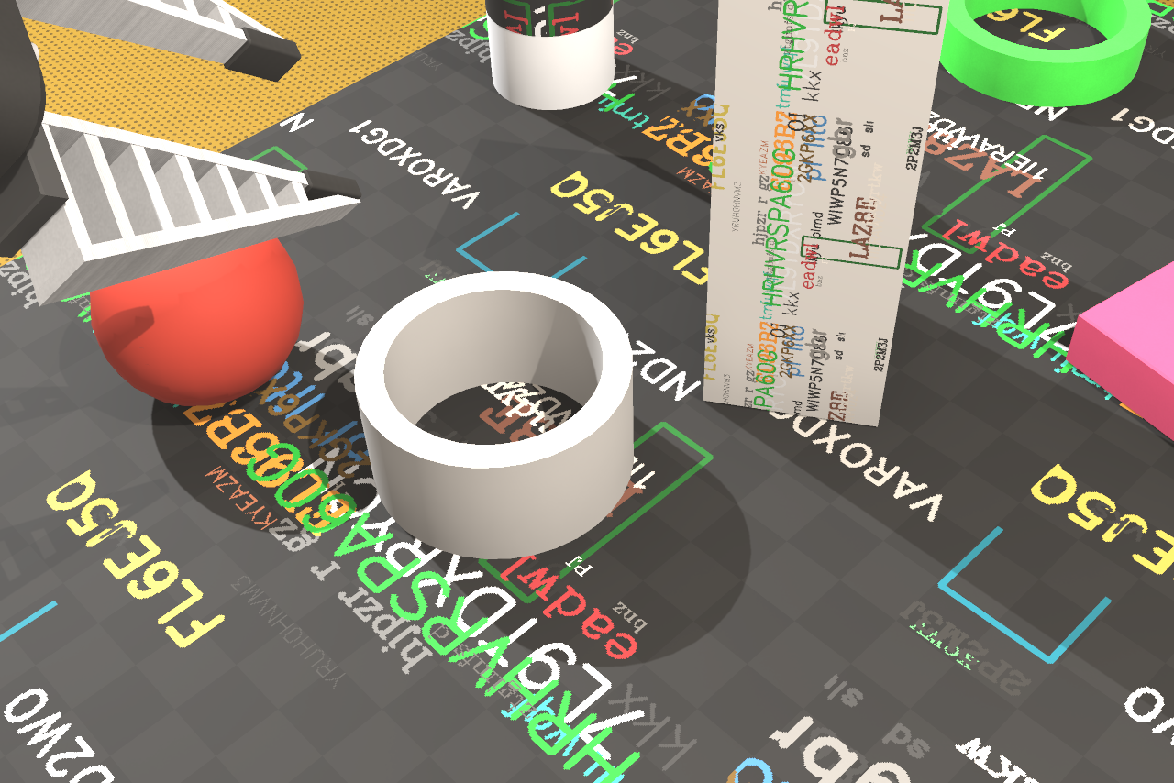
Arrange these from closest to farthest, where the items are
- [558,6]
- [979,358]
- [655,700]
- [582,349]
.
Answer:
[655,700], [582,349], [979,358], [558,6]

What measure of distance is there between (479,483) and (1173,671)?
230 mm

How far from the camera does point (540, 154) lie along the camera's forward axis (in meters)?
0.656

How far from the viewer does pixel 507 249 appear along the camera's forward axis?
0.610 meters

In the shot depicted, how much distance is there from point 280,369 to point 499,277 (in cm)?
10.2

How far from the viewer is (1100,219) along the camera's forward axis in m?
0.611

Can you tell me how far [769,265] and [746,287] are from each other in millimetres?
14

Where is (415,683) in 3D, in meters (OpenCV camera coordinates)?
(-0.055, 0.094, 0.461)

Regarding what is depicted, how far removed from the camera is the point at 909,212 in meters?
0.458

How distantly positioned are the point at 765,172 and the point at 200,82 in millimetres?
1463

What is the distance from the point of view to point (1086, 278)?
1.921ft

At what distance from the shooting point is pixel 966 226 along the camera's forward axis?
0.611m

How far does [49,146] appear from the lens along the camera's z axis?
0.894 feet

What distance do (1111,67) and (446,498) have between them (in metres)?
0.390

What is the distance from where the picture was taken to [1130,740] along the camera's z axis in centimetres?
43.8

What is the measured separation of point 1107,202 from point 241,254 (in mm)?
367

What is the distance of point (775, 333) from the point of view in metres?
0.510

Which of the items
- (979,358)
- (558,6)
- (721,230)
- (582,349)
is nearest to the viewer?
(721,230)

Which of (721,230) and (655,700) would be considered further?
(721,230)

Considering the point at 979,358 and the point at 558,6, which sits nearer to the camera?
the point at 979,358

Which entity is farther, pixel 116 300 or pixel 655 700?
pixel 116 300

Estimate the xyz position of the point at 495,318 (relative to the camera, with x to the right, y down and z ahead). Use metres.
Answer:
(-0.034, -0.027, 0.530)

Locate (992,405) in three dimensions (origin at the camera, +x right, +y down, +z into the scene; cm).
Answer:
(15.3, 0.5, 53.8)
